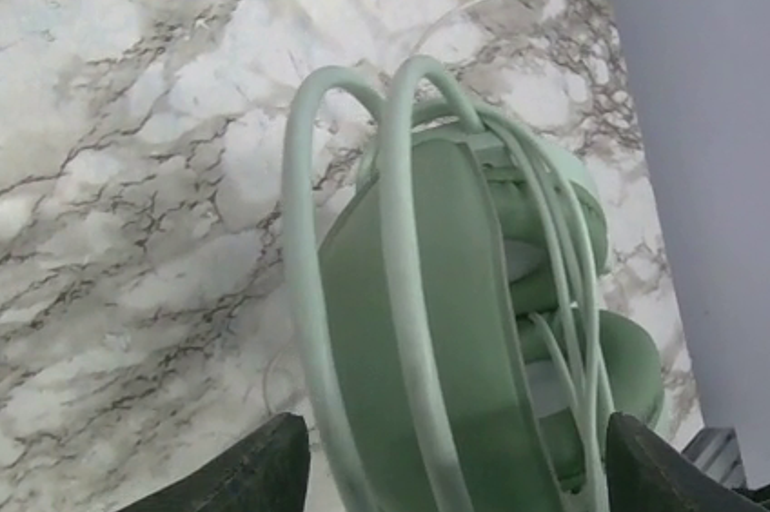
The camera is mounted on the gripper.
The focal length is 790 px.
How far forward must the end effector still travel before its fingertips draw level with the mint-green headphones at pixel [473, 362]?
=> ~25 mm
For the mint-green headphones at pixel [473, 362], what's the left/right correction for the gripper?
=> right 3 mm
